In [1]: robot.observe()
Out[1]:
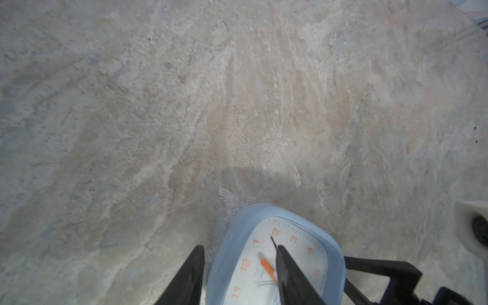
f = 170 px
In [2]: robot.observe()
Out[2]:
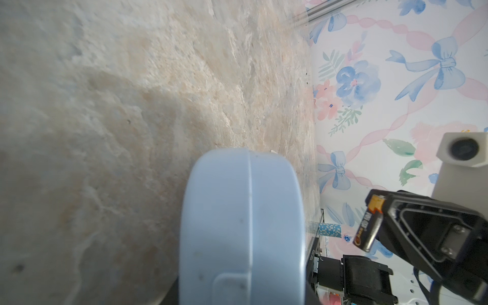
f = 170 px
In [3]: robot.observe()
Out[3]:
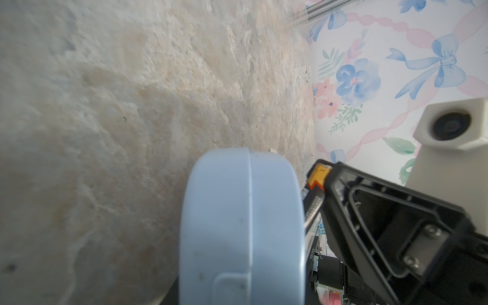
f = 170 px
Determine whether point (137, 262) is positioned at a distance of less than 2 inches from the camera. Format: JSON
{"estimate": false}

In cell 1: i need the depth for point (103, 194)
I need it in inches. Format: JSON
{"estimate_in": 4.5}

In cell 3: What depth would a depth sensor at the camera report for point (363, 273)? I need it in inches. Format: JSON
{"estimate_in": 4.0}

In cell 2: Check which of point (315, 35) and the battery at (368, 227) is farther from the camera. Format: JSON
{"estimate": "point (315, 35)"}

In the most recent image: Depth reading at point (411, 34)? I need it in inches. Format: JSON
{"estimate_in": 21.7}

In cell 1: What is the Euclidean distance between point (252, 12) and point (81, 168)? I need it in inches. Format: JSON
{"estimate_in": 7.5}

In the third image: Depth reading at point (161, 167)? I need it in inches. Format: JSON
{"estimate_in": 3.9}

